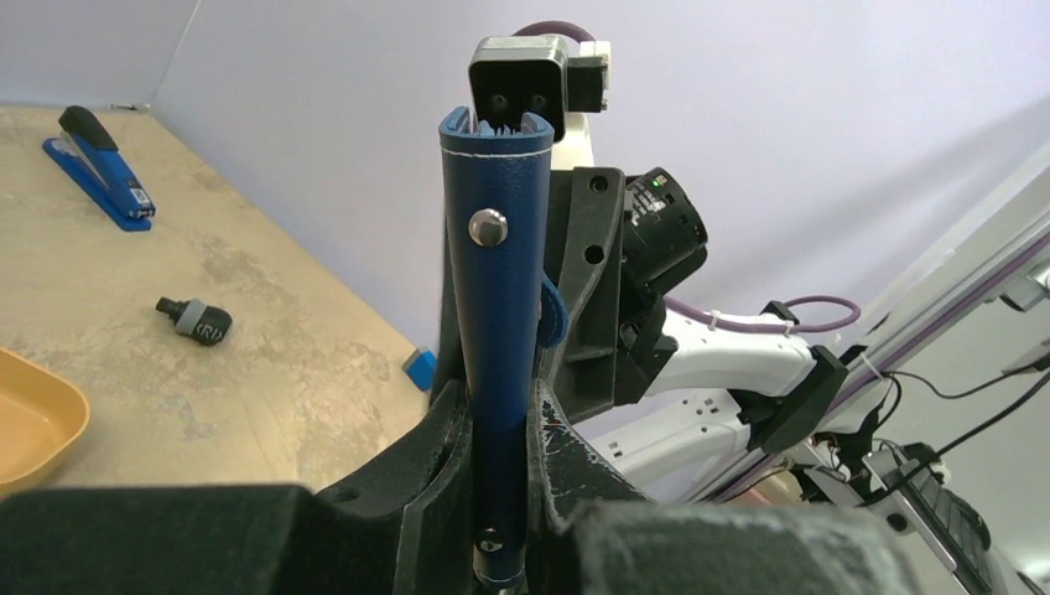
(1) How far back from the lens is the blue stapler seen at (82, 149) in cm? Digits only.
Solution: 58.8
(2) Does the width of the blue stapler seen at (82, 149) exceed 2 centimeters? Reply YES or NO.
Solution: YES
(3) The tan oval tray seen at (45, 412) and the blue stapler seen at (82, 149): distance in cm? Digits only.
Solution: 34.5
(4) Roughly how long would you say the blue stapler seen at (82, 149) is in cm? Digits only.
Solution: 14.4
